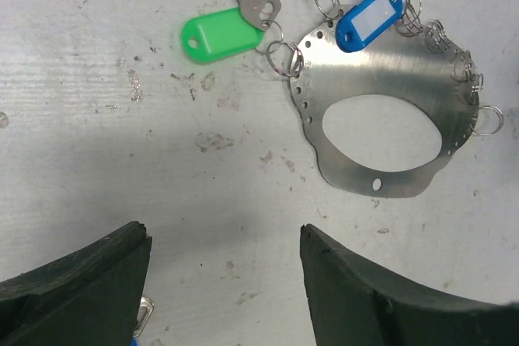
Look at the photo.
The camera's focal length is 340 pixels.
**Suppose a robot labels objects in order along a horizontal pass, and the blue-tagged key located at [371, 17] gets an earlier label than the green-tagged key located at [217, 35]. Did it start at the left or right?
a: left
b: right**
b: right

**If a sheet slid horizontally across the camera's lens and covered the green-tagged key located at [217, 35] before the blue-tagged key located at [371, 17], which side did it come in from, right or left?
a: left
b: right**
a: left

